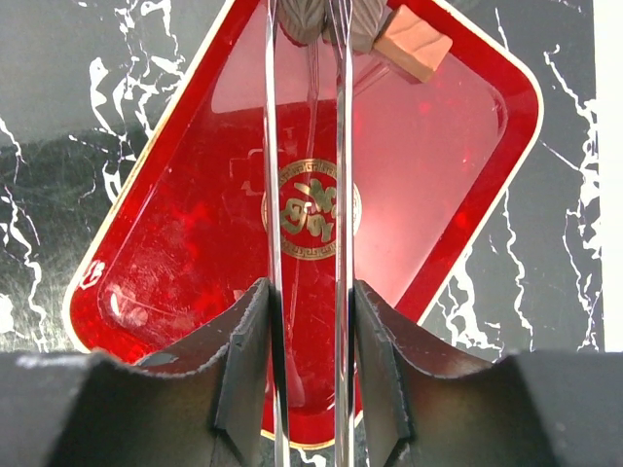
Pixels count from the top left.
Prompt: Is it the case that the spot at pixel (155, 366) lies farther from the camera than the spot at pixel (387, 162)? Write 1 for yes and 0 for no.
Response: 0

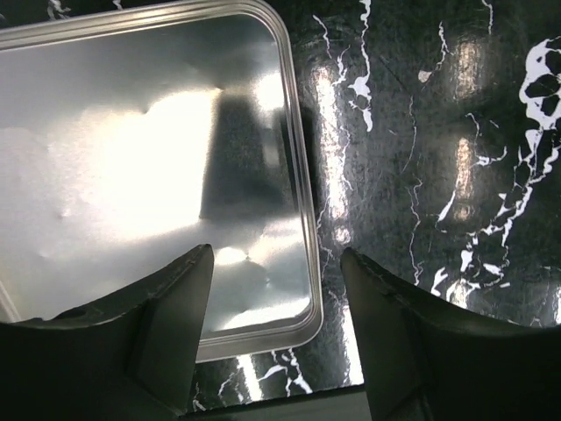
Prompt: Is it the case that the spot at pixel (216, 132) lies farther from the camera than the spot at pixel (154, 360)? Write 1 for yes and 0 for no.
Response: 1

